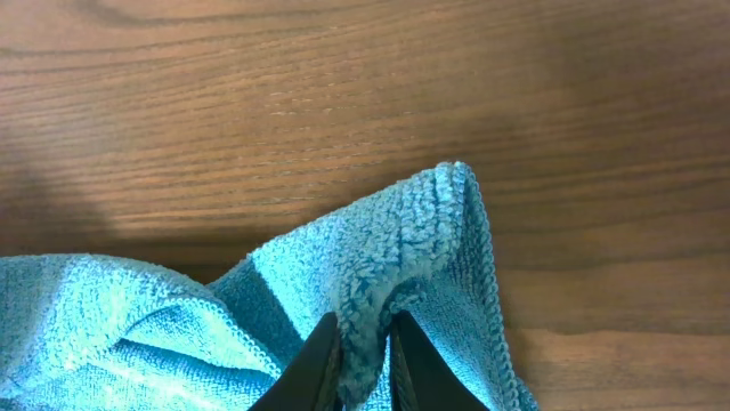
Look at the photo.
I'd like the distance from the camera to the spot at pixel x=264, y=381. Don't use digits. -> Sixteen centimetres
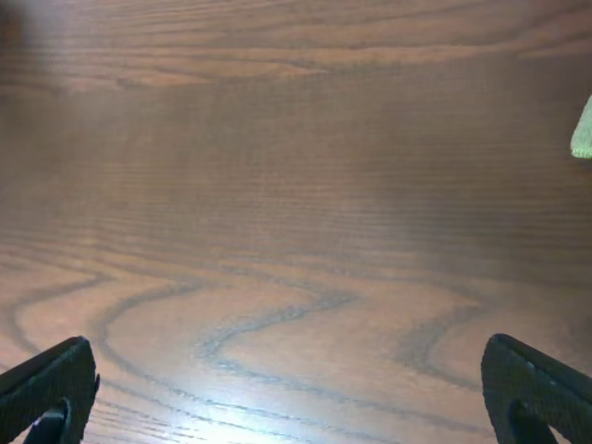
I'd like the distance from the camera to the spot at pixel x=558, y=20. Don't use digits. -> Twenty-nine centimetres
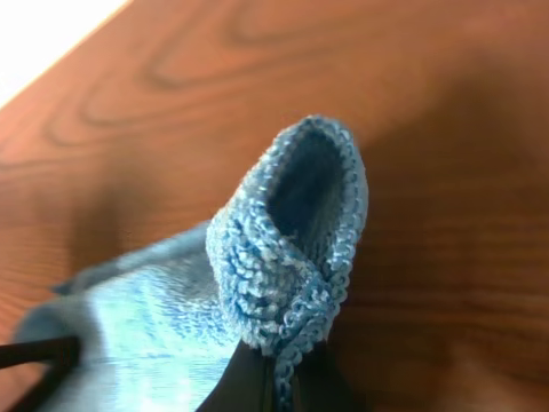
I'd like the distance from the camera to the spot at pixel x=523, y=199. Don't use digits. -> Eleven centimetres
